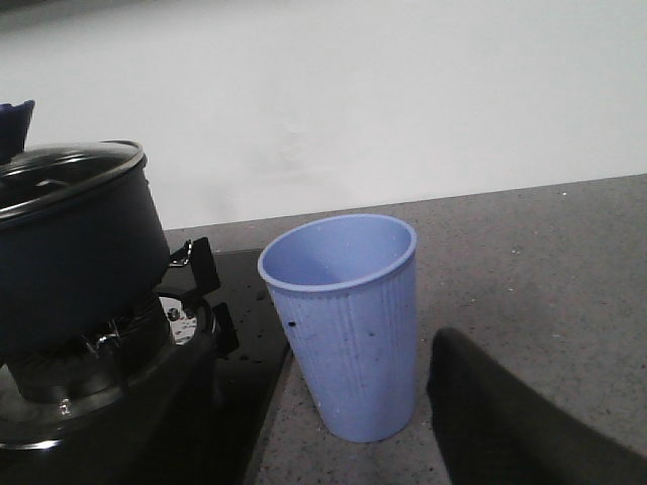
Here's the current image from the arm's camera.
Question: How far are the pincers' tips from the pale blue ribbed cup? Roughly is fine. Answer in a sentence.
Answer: From the end effector fingertips to the pale blue ribbed cup it is 111 mm.

